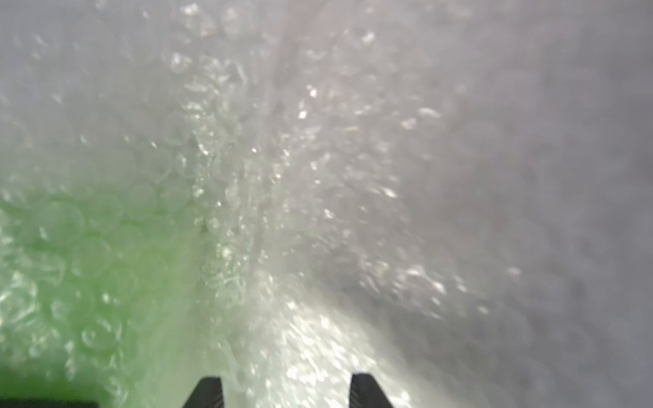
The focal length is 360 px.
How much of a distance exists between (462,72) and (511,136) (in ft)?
0.06

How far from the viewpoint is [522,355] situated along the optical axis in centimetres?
9.5

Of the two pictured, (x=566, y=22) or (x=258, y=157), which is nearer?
(x=566, y=22)

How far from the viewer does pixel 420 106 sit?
93 mm

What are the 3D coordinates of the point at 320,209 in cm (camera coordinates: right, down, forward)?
(-0.3, 0.1, 11.0)

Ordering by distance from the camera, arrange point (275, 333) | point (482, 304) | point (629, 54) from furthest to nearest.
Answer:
point (275, 333)
point (482, 304)
point (629, 54)

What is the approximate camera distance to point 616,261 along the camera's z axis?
83 mm

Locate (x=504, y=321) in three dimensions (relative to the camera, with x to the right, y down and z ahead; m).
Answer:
(0.043, 0.026, 0.095)

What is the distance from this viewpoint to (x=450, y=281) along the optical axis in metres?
0.10

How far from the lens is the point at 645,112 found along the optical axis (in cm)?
7.6

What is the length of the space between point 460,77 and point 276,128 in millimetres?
52

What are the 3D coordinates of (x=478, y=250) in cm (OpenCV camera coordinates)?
(3.7, 1.0, 9.4)

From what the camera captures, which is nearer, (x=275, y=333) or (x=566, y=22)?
(x=566, y=22)

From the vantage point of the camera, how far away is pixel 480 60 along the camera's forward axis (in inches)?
3.36

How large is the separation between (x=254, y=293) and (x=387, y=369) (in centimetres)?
4.9

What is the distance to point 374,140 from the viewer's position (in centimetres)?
9.9

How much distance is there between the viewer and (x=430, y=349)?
10.4cm

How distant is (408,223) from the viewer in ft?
0.33

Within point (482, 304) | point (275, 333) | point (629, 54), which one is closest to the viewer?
point (629, 54)

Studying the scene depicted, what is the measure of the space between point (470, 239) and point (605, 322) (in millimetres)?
30

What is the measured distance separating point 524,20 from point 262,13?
0.07 m

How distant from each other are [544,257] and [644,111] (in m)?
0.03
